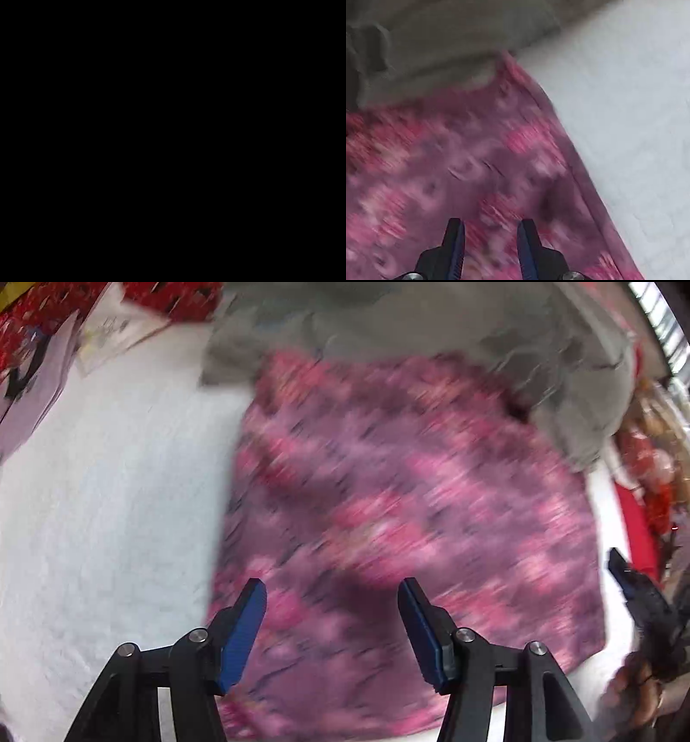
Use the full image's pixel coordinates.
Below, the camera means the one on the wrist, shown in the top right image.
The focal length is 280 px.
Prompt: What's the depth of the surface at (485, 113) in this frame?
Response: ~8.4 inches

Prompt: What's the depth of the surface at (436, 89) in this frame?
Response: ~9.5 inches

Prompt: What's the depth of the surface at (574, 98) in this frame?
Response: ~8.3 inches

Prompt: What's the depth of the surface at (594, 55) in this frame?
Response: ~9.2 inches

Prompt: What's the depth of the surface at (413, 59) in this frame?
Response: ~8.9 inches

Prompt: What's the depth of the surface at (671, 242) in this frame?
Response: ~4.9 inches

